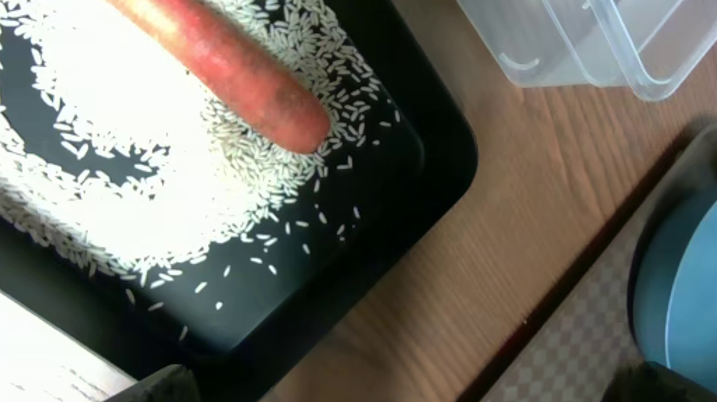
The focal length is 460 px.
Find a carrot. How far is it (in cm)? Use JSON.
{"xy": [243, 74], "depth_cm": 18.8}
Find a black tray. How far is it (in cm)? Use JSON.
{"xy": [243, 345], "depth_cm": 23.2}
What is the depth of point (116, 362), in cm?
17.0
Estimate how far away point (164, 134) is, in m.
0.201
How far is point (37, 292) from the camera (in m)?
0.169
